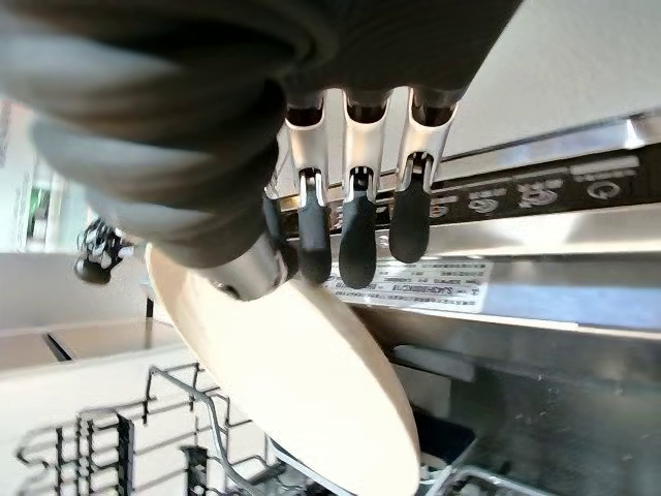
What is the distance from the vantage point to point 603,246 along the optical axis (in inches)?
4.71

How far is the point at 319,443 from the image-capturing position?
26.1cm

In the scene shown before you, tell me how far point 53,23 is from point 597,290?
0.564ft

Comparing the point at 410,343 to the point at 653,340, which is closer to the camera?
the point at 653,340

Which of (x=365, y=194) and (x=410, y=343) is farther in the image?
(x=410, y=343)

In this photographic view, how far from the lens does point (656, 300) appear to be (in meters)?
0.115

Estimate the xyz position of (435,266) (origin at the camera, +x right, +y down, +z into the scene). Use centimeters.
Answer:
(6.3, 0.1, 17.0)

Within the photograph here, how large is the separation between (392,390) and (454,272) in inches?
2.59

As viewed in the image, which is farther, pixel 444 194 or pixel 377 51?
pixel 444 194

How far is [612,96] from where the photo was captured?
0.436ft

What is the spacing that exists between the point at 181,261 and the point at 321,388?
7.47 inches

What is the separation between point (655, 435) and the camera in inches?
5.26

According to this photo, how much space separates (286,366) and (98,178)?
23.0 cm

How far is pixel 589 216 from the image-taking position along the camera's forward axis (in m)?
0.123

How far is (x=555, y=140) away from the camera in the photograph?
0.476 ft

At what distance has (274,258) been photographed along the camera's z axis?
0.345 ft

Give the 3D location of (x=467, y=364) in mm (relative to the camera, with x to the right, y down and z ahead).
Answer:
(81, 53, 173)

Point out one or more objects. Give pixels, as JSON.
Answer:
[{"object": "beige plate", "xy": [301, 383]}]
